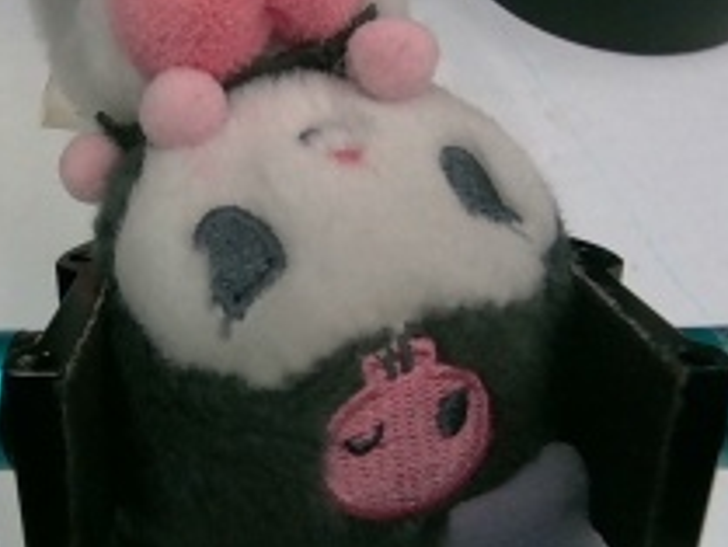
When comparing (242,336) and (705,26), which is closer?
(242,336)

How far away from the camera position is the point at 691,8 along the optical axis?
313mm

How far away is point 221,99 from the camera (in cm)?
6.6

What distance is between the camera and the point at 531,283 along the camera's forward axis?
72 millimetres

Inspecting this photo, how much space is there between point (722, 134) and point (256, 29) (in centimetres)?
29.2

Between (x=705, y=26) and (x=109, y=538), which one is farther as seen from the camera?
(x=705, y=26)

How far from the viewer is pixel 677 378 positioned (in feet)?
0.227

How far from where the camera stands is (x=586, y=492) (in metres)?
0.083

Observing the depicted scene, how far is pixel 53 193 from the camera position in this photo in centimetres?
26.5

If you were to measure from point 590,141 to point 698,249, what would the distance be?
0.056 m

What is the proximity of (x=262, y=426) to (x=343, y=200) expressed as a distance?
2.1cm

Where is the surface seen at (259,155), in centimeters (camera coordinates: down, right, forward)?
(-1.0, -0.9, 6.4)

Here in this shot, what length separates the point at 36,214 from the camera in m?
0.260

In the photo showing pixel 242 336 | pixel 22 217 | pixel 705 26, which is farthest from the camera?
pixel 705 26

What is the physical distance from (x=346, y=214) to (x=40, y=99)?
0.863 ft

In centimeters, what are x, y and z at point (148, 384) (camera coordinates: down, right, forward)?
(1.0, -2.0, 6.8)

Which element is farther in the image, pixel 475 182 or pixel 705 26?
pixel 705 26

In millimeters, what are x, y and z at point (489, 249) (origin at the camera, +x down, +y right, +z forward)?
(-2, 11, 69)

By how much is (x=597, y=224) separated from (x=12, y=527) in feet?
0.722

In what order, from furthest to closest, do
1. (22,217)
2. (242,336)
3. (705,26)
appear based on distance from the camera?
(705,26), (22,217), (242,336)

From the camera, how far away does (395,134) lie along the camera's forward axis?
67 mm

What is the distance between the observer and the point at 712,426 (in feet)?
0.232
